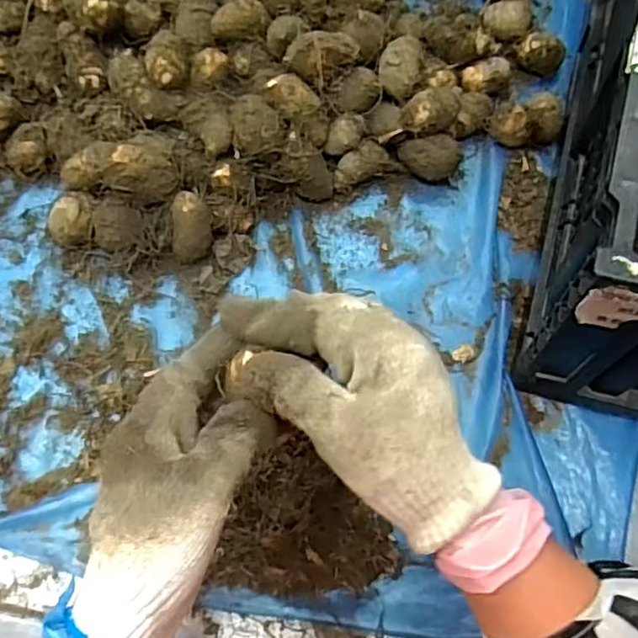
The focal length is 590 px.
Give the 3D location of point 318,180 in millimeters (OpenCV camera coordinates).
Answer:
(0, -117, 498)

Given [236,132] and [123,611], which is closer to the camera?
[123,611]

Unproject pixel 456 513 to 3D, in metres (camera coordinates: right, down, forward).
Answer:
(0.064, 0.090, 0.273)

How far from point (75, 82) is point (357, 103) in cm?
23.9

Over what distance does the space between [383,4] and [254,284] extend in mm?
282

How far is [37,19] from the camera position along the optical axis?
0.506 meters

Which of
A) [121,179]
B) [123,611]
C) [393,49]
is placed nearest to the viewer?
[123,611]

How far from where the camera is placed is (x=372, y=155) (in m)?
0.505

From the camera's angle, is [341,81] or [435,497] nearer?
[435,497]

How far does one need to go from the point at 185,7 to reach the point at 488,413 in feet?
1.365

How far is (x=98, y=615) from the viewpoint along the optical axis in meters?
0.262

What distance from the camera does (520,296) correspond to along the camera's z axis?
0.483 metres

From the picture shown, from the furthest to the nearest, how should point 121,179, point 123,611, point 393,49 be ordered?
point 393,49
point 121,179
point 123,611

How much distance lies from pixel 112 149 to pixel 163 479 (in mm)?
283

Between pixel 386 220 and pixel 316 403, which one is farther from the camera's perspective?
pixel 386 220

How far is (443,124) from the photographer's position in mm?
483

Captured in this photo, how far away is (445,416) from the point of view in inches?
11.03

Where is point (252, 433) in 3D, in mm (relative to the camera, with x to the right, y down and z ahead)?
(-33, 57, 294)

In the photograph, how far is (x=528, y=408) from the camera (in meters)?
0.464

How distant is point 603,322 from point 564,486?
19.4 cm

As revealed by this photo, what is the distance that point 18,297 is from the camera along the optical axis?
49.0cm

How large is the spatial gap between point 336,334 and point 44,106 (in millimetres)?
390

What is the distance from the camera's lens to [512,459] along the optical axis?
1.475ft
